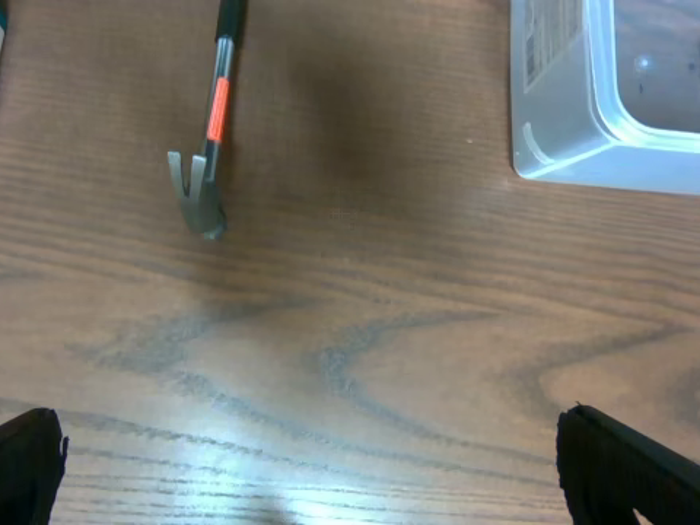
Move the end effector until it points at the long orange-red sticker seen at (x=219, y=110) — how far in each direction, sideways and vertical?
52mm to the left / 37mm up

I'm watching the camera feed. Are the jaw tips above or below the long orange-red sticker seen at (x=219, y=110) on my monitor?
below

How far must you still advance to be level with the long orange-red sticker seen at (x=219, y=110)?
175mm

